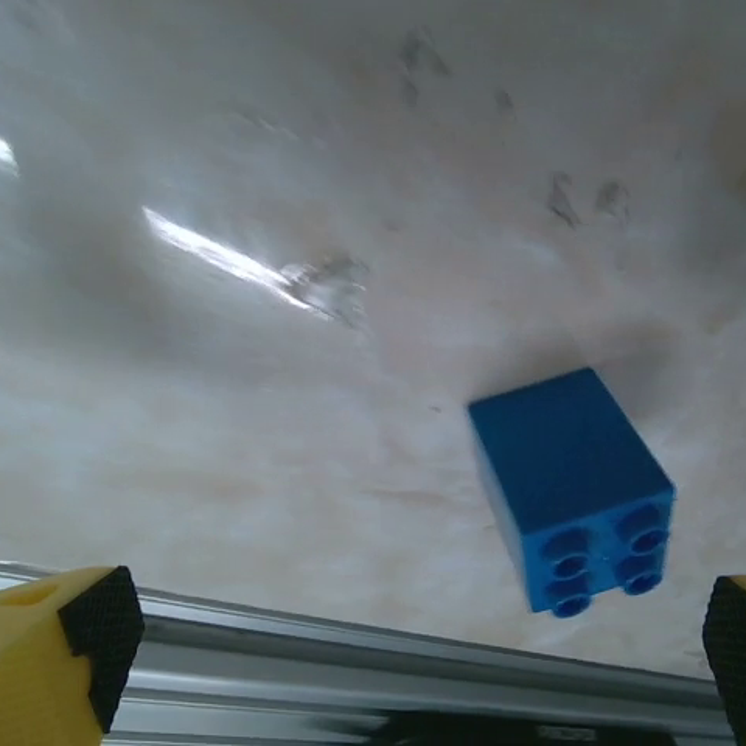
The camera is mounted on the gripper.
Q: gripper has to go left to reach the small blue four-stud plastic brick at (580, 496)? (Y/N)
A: N
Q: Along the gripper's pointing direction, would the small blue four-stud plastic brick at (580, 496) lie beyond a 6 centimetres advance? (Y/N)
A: N
